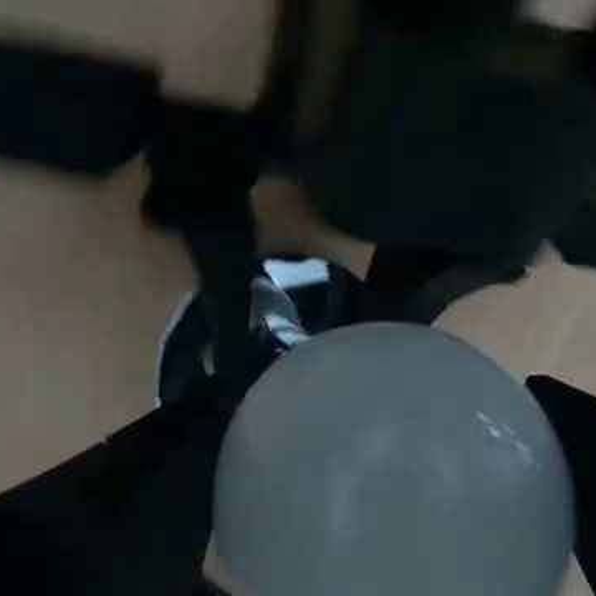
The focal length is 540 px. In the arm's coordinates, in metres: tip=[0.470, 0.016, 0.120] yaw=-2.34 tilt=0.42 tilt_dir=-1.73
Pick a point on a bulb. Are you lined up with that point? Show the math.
Bulb: at (391, 472)
Spot straight below the gripper: (381, 392)
Error right in the image ≈ -0.012 m
Error up in the image ≈ -0.003 m
Image right, in the arm's axes = (cos(yaw), sin(yaw)) = (cos(-2.34), sin(-2.34)) = (-0.696, -0.718)
Image up, in the arm's axes = (-sin(yaw), cos(yaw)) = (0.718, -0.696)
Move = error right * image right + error up * image up = -0.012 * (-0.696, -0.718) + (-0.003) * (0.718, -0.696) = (0.006, 0.011) m
New position = tip + move = (0.470, 0.016) + (0.006, 0.011) = (0.476, 0.027) m
Length of the move = sqrt(0.006^2 + 0.011^2) = 0.013 m
Lined up (within 0.02 m)? 0.013 < 0.02, so yes
